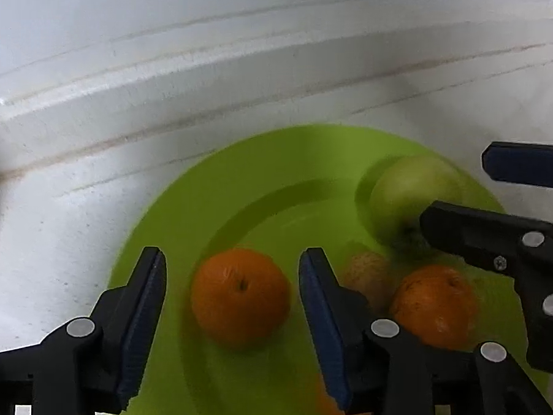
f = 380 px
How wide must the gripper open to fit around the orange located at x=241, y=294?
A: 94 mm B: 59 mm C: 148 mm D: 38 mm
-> D
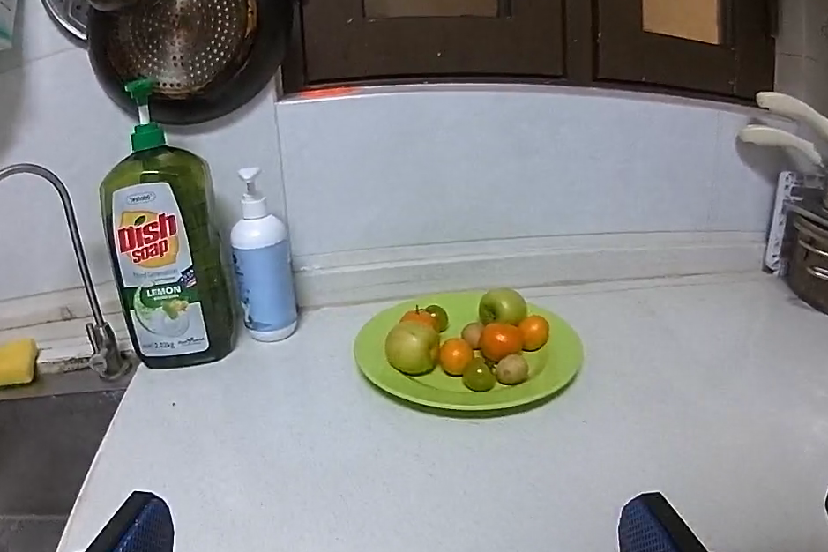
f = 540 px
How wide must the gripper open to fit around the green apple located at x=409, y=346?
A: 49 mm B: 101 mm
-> A
